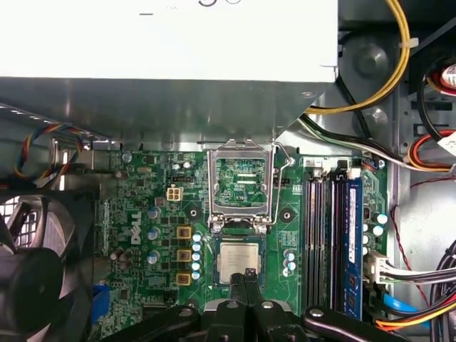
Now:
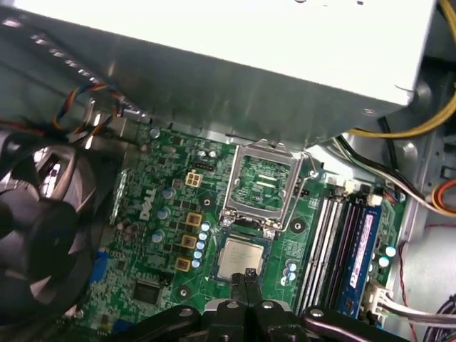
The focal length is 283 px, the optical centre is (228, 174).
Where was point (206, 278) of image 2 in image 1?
[210, 287]
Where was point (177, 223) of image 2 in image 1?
[169, 240]
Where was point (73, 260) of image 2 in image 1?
[68, 302]
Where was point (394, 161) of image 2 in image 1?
[366, 130]
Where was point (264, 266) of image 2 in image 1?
[263, 262]
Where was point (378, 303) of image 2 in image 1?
[381, 273]
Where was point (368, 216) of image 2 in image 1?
[351, 190]
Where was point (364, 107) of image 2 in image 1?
[302, 91]
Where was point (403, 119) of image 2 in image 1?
[364, 87]
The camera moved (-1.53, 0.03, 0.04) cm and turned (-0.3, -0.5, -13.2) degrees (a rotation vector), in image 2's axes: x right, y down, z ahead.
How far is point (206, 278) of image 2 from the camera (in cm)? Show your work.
In image 1: (210, 287)
Lens distortion: small
Corrected for the turn = (210, 287) rotated by (0.3, 0.5, 13.2) degrees = (187, 278)
Parallax in x = 187 - 206 = -19 px
Pixels from centre = 187 - 228 = -41 px
Depth = (focal length * move right - pixels from centre * move ahead) / parallax = (283 * (-1.53) - (-41) * 0.04) / (-19) = (-432.99 - (-1.64)) / (-19) = -431.35 / (-19) = 22.7 cm
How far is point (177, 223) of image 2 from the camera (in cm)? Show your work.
In image 1: (169, 240)
Lens distortion: small
Corrected for the turn = (169, 240) rotated by (0.3, 0.5, 13.2) degrees = (158, 223)
Parallax in x = 158 - 177 = -19 px
Pixels from centre = 158 - 228 = -70 px
Depth = (focal length * move right - pixels from centre * move ahead) / parallax = (283 * (-1.53) - (-70) * 0.04) / (-19) = (-432.99 - (-2.8)) / (-19) = -430.19 / (-19) = 22.6 cm
